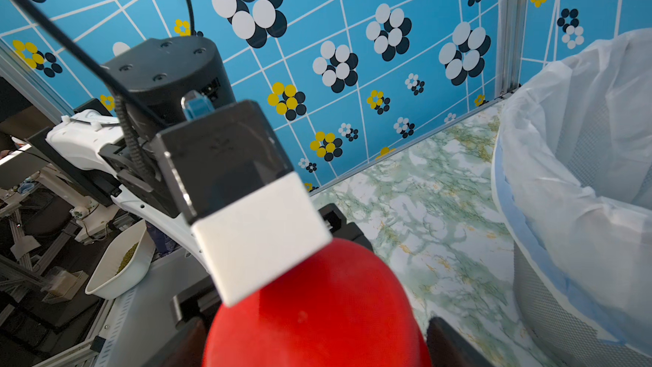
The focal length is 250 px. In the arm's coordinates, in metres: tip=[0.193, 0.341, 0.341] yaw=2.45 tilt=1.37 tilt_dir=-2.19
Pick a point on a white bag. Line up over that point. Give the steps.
White bag: at (576, 119)
Spot straight below the gripper: (310, 331)
Gap right in the picture ≈ 0.258 m
Gap up in the picture ≈ 0.207 m
Picture right, in the arm's axes = (cos(yaw), sin(yaw)) = (cos(2.45), sin(2.45)) = (-0.770, 0.638)
Picture up, in the arm's axes = (-sin(yaw), cos(yaw)) = (-0.638, -0.770)
Move = gap right * picture right + gap up * picture up = 0.258 * (-0.770, 0.638) + 0.207 * (-0.638, -0.770) = (-0.331, 0.005) m
Goal = tip + move = (0.193, 0.341) + (-0.331, 0.005) = (-0.138, 0.346) m
Distance to move = sqrt((-0.331)^2 + 0.005^2) = 0.331 m
Lined up to begin with (within 0.02 m)? 0.331 >= 0.02, so no
